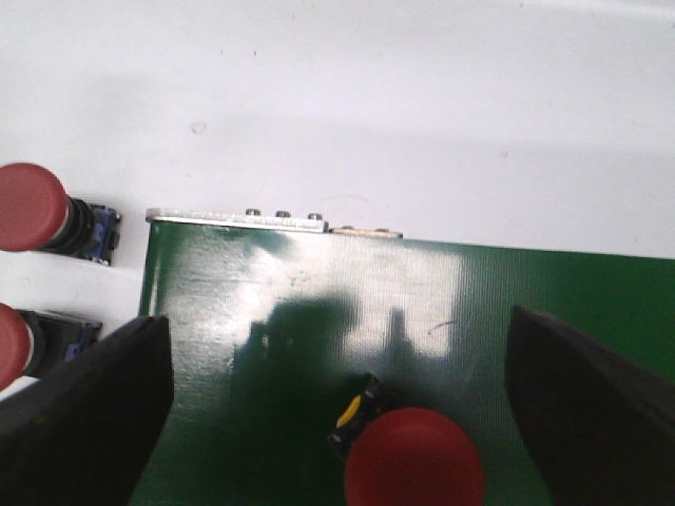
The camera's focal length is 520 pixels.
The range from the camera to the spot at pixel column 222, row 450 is 0.209m.
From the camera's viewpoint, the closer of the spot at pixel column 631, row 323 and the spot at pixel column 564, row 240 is the spot at pixel column 631, row 323.
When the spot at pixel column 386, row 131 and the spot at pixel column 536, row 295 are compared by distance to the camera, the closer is the spot at pixel column 536, row 295.
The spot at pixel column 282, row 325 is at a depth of 0.218m.
